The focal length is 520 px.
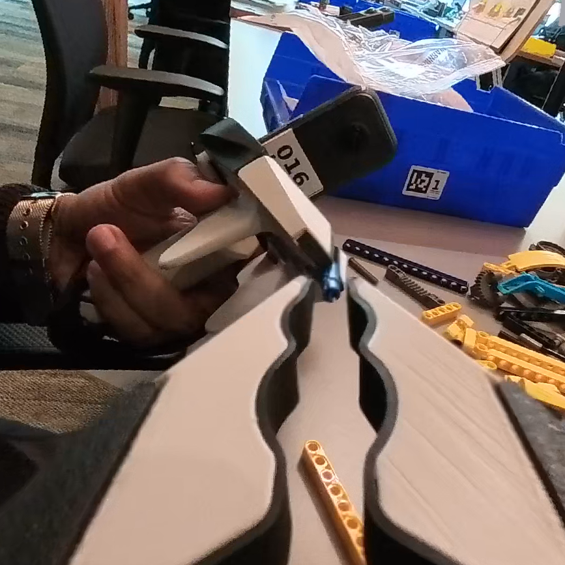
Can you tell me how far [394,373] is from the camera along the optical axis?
9.6 centimetres

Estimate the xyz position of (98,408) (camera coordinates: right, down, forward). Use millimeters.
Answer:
(-386, 280, 1151)

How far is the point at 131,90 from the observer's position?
102.4cm

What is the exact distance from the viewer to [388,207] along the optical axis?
0.52 meters

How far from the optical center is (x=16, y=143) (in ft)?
7.60

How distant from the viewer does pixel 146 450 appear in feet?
0.27

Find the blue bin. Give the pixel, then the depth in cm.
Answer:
(443, 150), 48.9 cm

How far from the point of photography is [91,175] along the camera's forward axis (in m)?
1.17

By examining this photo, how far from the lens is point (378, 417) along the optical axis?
4.07 inches

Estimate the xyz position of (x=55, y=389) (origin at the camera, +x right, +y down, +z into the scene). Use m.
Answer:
(-0.489, 0.245, 1.194)

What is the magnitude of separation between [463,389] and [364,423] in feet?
0.57

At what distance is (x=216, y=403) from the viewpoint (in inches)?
3.59

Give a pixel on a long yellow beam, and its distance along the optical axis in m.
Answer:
(335, 502), 0.201 m
